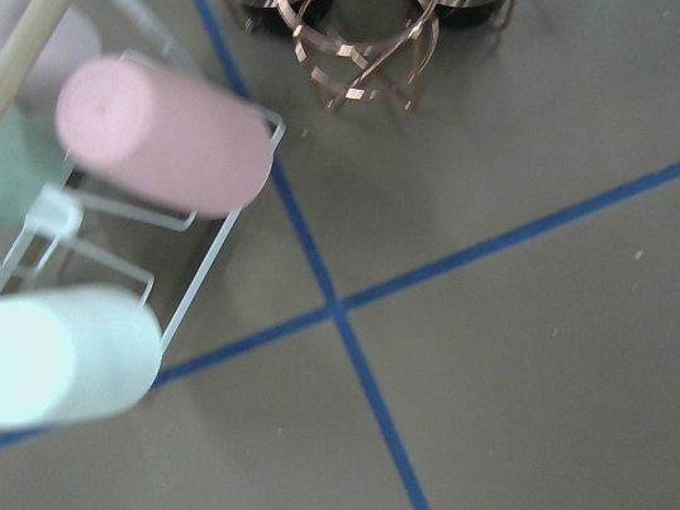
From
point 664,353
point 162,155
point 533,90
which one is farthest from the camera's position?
point 533,90

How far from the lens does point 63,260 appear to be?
41.6 centimetres

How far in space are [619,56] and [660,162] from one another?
0.257ft

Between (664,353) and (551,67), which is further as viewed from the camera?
(551,67)

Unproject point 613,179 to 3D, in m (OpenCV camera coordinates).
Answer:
(0.181, -0.050, 0.392)

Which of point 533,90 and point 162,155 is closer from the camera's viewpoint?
point 162,155

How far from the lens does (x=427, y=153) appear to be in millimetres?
405

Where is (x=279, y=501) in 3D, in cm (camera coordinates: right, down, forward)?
(-4.0, 16.1, 38.3)

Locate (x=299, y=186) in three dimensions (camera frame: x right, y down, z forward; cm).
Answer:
(-2.8, -4.8, 41.0)

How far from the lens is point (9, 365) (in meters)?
0.244

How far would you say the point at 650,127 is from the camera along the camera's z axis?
394mm

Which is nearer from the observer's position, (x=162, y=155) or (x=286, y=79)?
(x=162, y=155)

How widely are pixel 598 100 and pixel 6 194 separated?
0.373 metres

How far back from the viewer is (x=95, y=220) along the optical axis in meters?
0.418

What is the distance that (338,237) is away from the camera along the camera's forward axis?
1.321 feet

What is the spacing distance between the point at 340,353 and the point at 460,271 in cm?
9.7

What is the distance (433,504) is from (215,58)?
1.116 ft

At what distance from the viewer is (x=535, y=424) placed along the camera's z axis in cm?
37.6

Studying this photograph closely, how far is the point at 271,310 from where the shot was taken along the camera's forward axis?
40.0cm

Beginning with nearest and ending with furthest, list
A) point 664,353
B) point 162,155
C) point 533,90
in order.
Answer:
point 162,155, point 664,353, point 533,90

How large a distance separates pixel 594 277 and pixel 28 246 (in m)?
0.389

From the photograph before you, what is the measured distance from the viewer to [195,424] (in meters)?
0.394

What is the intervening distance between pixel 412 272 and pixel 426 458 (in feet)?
0.395
